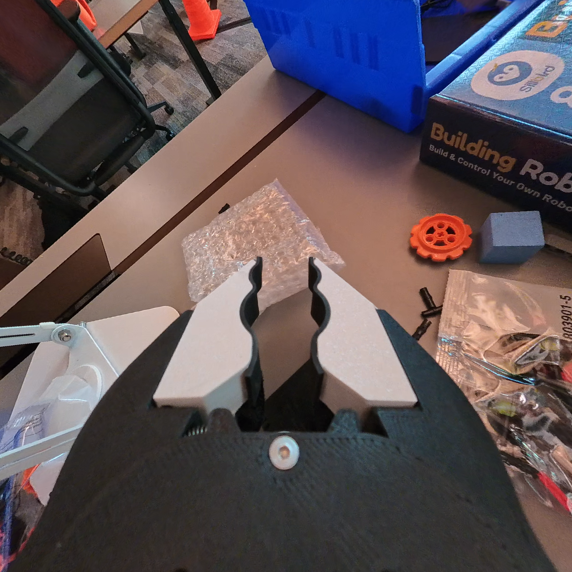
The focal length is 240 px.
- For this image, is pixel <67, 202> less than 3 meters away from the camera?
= Yes.
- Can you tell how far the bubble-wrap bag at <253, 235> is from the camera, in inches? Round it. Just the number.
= 9
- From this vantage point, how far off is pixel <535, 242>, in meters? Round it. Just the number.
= 0.14
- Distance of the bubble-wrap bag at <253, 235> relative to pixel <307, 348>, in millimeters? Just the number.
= 109
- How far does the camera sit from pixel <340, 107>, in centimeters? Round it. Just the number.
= 28
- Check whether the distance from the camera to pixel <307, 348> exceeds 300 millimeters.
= No.
